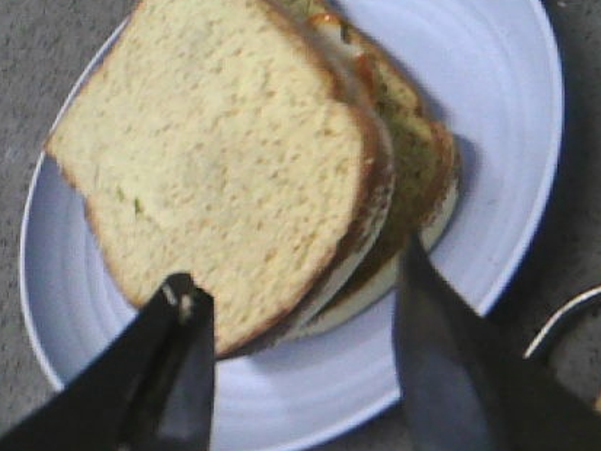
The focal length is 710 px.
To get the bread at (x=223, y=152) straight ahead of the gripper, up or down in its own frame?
Down
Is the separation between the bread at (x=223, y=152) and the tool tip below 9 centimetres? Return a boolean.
False
